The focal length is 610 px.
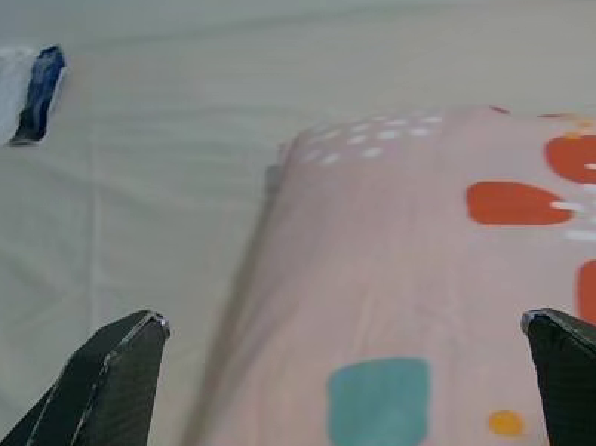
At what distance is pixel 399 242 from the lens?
1.145 ft

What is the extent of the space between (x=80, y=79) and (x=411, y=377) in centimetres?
70.9

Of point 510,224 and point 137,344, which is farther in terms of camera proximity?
point 510,224

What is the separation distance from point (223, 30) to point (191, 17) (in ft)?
0.155

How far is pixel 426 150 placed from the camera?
41.1 cm

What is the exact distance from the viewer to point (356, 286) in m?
0.335

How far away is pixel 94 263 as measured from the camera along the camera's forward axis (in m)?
0.609

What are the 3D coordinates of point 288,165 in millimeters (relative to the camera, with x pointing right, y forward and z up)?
(-8, 501, 47)

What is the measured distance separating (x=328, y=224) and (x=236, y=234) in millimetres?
242

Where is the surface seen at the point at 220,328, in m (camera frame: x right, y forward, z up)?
(-0.068, 0.527, -0.092)

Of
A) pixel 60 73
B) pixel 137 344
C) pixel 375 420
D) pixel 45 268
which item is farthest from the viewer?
pixel 60 73

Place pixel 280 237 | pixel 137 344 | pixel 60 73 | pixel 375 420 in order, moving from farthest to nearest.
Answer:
1. pixel 60 73
2. pixel 280 237
3. pixel 375 420
4. pixel 137 344

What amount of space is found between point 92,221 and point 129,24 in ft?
1.203

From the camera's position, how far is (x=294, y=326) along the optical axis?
0.331 metres

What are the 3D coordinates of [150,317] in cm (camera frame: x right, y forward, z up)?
(-2.6, 10.6, -1.7)

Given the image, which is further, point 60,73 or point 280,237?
point 60,73

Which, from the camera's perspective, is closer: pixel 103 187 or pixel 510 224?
pixel 510 224

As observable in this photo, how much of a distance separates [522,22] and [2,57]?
74.8 centimetres

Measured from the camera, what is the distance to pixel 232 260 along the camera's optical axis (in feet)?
1.924

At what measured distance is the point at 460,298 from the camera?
31.4 cm

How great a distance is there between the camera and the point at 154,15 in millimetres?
885

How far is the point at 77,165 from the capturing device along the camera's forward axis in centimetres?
72.7

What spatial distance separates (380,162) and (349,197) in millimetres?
37
